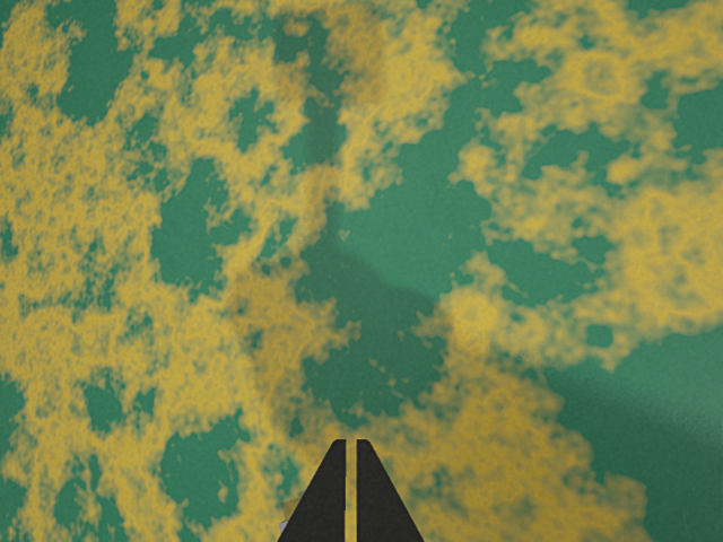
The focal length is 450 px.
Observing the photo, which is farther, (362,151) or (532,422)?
(362,151)

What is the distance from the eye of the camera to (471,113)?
0.218 meters

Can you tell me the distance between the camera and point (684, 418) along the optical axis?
0.171 m

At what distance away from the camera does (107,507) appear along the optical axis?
0.881 ft

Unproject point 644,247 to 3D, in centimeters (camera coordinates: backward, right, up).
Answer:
(-18.3, 11.5, 0.9)

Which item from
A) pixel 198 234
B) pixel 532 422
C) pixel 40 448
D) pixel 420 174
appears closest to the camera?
pixel 532 422

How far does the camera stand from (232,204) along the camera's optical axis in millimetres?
264

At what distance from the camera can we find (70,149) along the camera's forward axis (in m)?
0.325

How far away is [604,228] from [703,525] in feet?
0.380

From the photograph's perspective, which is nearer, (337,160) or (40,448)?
(337,160)

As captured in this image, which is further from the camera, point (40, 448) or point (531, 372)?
point (40, 448)

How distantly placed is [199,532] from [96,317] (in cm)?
14.8

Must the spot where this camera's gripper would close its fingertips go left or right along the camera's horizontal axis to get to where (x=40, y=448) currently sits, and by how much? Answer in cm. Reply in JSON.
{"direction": "left", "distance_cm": 20.8}

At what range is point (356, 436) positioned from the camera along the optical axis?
0.714 feet

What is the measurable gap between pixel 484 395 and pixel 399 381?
0.039 m

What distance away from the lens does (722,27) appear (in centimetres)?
18.4

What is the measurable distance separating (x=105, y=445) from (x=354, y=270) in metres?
0.192

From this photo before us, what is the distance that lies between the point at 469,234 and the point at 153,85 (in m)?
0.237

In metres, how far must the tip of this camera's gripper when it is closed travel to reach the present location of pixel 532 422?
0.099

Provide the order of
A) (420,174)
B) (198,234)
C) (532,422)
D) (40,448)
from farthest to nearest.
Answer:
1. (40,448)
2. (198,234)
3. (420,174)
4. (532,422)

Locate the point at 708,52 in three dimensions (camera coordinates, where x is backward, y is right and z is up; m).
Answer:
(-0.184, 0.142, 0.089)

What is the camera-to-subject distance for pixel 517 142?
0.208 metres

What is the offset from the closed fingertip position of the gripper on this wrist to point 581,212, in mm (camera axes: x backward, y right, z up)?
(-67, 97, 74)

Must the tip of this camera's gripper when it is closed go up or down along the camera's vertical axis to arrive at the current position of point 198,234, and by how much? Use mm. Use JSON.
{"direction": "up", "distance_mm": 71}

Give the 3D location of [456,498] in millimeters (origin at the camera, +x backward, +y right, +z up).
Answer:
(-197, 42, -99)

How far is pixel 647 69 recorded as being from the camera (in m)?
0.192

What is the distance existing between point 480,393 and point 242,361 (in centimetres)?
12.7
